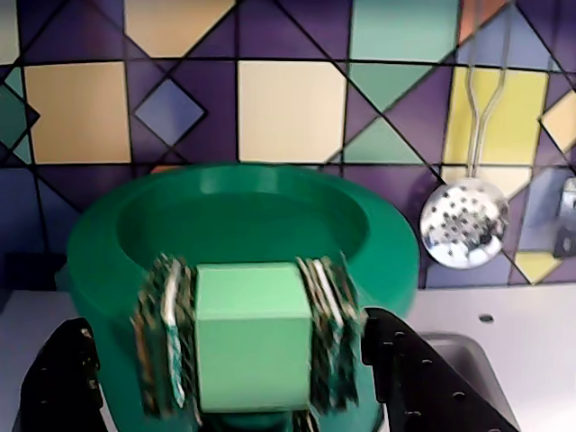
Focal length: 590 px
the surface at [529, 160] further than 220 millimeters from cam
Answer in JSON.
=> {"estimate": true}
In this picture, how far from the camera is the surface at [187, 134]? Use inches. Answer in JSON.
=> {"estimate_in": 11.9}
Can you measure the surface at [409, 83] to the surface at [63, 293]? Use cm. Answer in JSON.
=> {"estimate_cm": 23.3}
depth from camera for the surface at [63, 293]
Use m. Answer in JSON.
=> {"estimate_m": 0.343}
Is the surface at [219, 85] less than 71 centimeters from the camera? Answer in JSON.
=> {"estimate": true}
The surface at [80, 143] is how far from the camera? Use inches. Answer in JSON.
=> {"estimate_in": 11.8}
